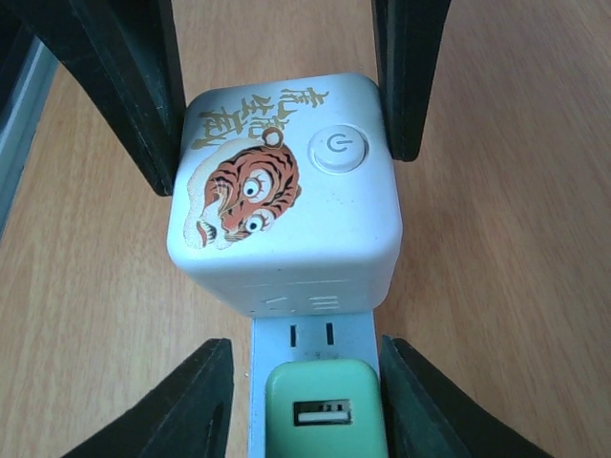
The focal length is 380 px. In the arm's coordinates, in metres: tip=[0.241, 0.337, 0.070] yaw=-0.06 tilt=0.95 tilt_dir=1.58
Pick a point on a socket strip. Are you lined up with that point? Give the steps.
Socket strip: at (284, 339)
Spot straight below the gripper: (305, 359)
Offset right in the image ≈ -0.010 m
Offset up in the image ≈ 0.012 m
Image right, in the arm's axes = (cos(yaw), sin(yaw)) = (cos(-0.06), sin(-0.06)) = (0.998, -0.060)
Image up, in the arm's axes = (-sin(yaw), cos(yaw)) = (0.060, 0.998)
Move = offset right · image right + offset up · image up = -0.010 · (0.998, -0.060) + 0.012 · (0.060, 0.998) = (-0.009, 0.013) m
Goal = tip + move = (0.241, 0.337) + (-0.009, 0.013) = (0.232, 0.350) m
Distance to move = √((-0.009)² + 0.013²) = 0.016 m
Lined up (within 0.02 m)? 0.016 < 0.02, so yes
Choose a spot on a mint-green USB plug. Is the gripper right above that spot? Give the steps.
Mint-green USB plug: at (323, 405)
Spot straight below the gripper: (305, 359)
Offset right in the image ≈ 0.006 m
Offset up in the image ≈ -0.011 m
Image right, in the arm's axes = (cos(yaw), sin(yaw)) = (cos(-0.06), sin(-0.06)) = (0.998, -0.060)
Image up, in the arm's axes = (-sin(yaw), cos(yaw)) = (0.060, 0.998)
Move = offset right · image right + offset up · image up = 0.006 · (0.998, -0.060) + (-0.011) · (0.060, 0.998) = (0.005, -0.011) m
Goal = tip + move = (0.241, 0.337) + (0.005, -0.011) = (0.246, 0.326) m
Distance to move = √(0.005² + (-0.011)²) = 0.012 m
Lined up (within 0.02 m)? 0.012 < 0.02, so yes
